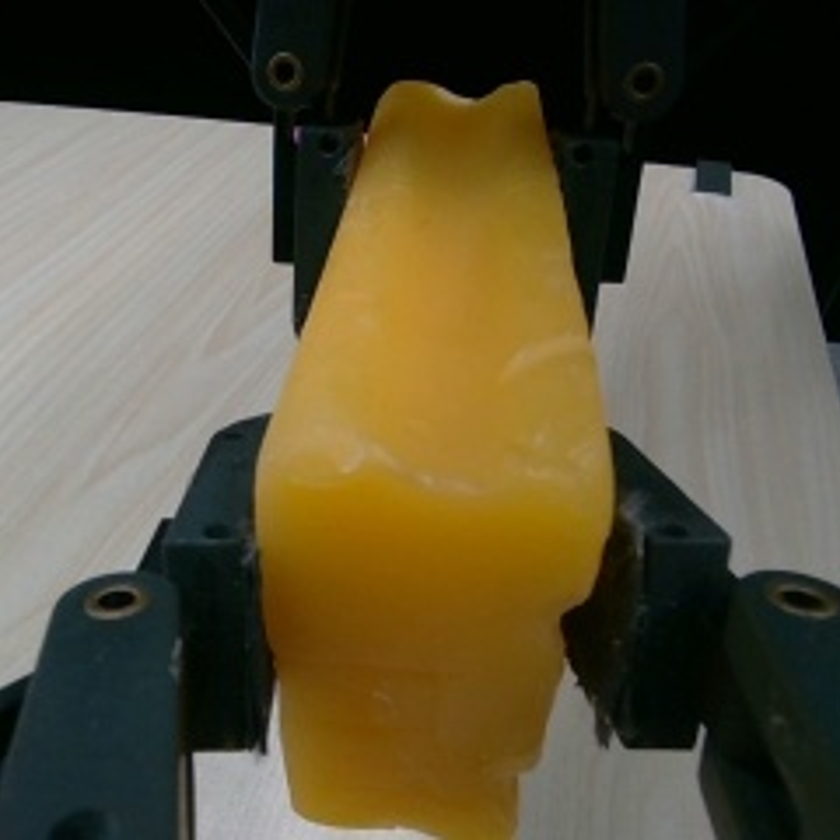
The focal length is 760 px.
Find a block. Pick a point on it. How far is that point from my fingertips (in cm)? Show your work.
Where the fingertips would meet: at (415, 470), depth ≈ 11.4 cm
Block: at (432, 435), depth ≈ 7.0 cm
Ahead = object depth - fingertip depth = 7.0 - 11.4 = -4.4 cm
Right of the fingertips ≈ -0.2 cm
Down from the fingertips ≈ -0.6 cm
Distance = √(ahead² + right² + down²) = √((-4.4)² + (-0.2)² + (-0.6)²) = 4.4 cm
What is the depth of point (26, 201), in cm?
46.5
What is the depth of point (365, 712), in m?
0.08
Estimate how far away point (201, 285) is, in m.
0.38
